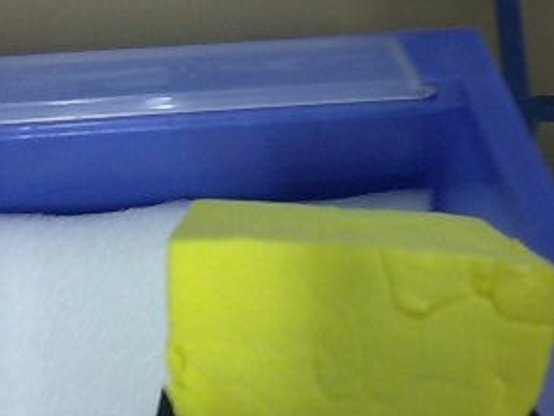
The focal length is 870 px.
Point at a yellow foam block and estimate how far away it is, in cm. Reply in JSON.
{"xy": [360, 353], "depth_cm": 12.7}
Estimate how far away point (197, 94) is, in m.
0.255
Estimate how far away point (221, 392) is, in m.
0.128
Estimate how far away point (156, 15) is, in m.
0.328
